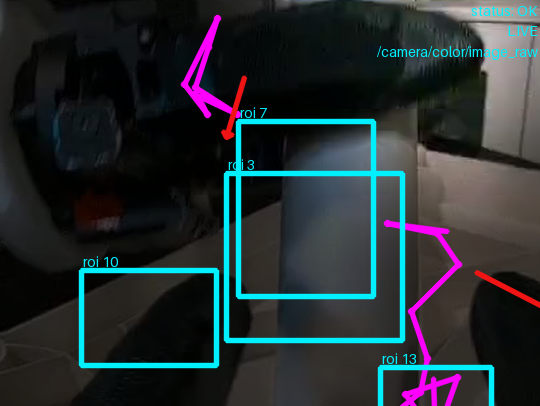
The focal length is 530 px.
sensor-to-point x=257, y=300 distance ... 44.0 cm
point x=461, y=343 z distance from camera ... 35.8 cm
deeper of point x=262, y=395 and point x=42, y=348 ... Point x=42, y=348
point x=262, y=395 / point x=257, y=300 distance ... 12.7 cm
